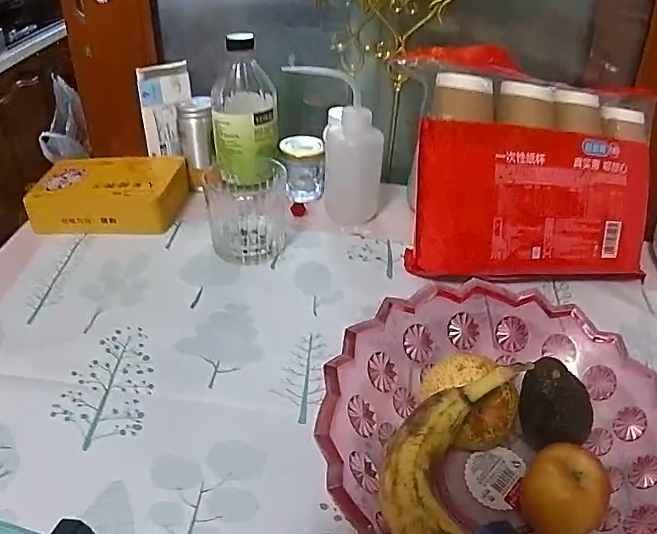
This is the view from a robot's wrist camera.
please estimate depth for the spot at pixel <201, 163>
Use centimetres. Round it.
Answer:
61 cm
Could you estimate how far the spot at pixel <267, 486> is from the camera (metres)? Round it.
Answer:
0.33 m
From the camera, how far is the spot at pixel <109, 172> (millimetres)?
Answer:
582 mm
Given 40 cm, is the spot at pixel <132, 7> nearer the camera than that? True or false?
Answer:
False
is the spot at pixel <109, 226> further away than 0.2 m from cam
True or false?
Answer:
True
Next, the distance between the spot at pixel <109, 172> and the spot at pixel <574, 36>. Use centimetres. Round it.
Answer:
59 cm
